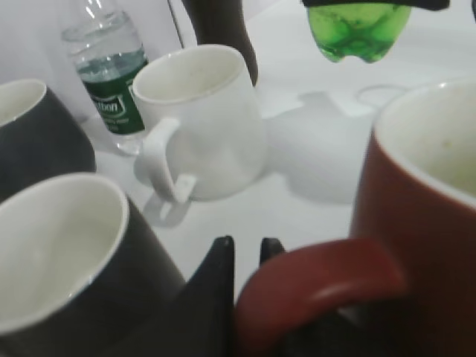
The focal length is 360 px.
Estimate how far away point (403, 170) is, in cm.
7.0
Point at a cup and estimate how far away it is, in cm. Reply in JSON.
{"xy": [114, 282], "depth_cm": 14.7}
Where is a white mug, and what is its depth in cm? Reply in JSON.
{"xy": [205, 143], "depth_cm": 24.5}
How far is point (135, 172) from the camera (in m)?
0.321
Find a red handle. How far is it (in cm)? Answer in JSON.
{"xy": [313, 280], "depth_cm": 6.8}
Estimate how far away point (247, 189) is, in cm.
27.7
